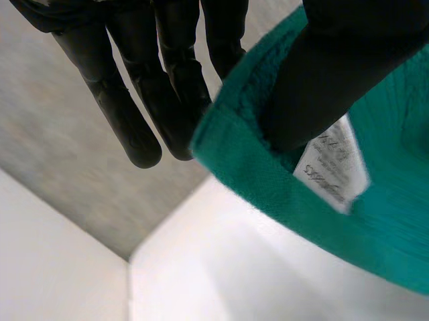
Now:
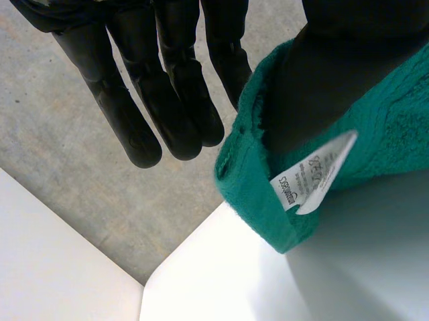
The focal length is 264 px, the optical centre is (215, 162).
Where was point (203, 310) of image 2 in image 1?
[194, 281]
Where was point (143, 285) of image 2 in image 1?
[127, 261]
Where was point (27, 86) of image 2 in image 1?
[8, 73]
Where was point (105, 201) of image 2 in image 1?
[90, 187]
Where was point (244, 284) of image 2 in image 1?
[229, 260]
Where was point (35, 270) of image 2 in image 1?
[38, 254]
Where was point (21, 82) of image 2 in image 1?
[0, 69]
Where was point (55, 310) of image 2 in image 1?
[63, 288]
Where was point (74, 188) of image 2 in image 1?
[60, 175]
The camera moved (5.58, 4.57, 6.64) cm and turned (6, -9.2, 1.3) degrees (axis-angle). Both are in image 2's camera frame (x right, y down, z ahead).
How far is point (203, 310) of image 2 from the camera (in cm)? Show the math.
Same point in image 1: (194, 281)
Lens distortion: small
Without the rotation = (194, 281) rotated by (-6, 9.2, -1.3) degrees = (240, 316)
Parallax in x = 240 - 203 = 37 px
Pixels from centre = 240 - 215 = 25 px
Depth = (focal length · move right - pixels from centre · move ahead) / parallax = (264 · 5.58 - 25 · 6.64) / 37 = (1473.12 - 166) / 37 = 1307.12 / 37 = 35.3 cm
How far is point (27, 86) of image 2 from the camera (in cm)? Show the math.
Same point in image 1: (8, 73)
Lens distortion: small
Without the rotation = (8, 73) rotated by (-6, 9.2, -1.3) degrees = (72, 114)
Parallax in x = 72 - 27 = 45 px
Pixels from centre = 72 - 215 = -143 px
Depth = (focal length · move right - pixels from centre · move ahead) / parallax = (264 · 5.58 - (-143) · 6.64) / 45 = (1473.12 - (-949.52)) / 45 = 2422.64 / 45 = 53.8 cm
